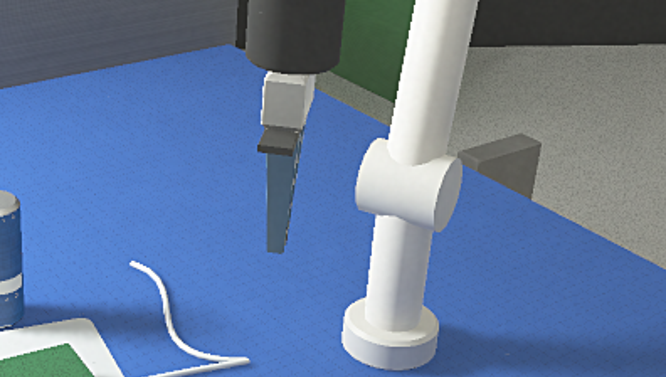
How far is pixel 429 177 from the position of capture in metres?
1.126

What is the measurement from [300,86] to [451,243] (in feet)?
2.203

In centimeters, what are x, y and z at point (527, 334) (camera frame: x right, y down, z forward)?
(20.2, 15.2, 129.2)

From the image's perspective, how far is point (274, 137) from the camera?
829mm

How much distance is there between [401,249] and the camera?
1.166 metres

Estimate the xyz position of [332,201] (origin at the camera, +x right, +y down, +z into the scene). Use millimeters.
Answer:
(-1, 16, 1533)

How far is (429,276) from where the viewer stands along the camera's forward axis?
1383mm

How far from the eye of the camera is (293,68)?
818 mm

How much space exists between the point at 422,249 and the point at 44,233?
47.3 centimetres

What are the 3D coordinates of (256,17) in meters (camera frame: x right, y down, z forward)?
(-0.051, -0.113, 0.817)

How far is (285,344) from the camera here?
1.233 metres

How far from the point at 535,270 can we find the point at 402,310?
27.6cm

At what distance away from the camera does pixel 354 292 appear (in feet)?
4.390

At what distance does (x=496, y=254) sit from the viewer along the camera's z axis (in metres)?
1.443

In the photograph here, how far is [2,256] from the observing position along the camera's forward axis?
117.2 cm
